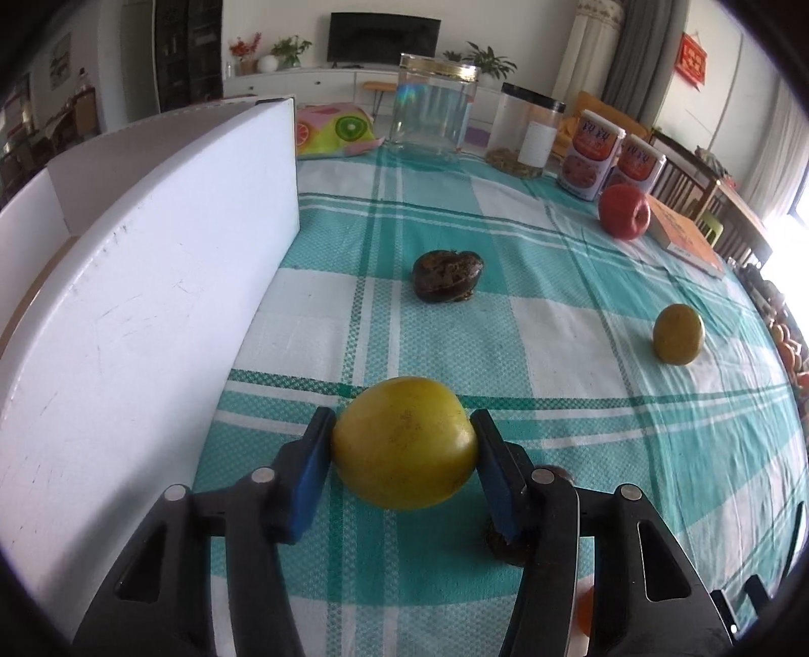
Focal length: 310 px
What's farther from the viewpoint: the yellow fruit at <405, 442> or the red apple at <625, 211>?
the red apple

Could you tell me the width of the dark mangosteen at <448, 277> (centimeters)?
4 cm

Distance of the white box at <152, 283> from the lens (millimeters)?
74 mm

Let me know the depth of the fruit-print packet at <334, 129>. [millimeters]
283 mm

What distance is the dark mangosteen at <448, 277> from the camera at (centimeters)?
17 cm

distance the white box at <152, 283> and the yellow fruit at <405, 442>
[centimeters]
9 cm

